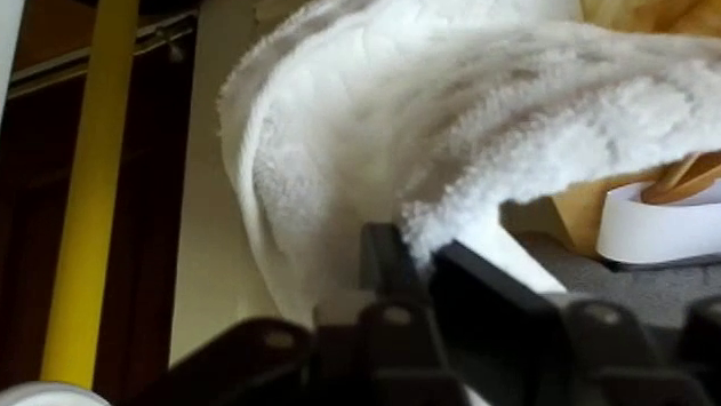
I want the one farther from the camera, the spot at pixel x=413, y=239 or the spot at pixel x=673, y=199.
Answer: spot at pixel x=673, y=199
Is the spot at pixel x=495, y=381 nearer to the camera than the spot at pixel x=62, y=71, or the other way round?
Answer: spot at pixel x=495, y=381
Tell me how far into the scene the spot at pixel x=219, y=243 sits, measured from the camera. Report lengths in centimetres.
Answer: 125.3
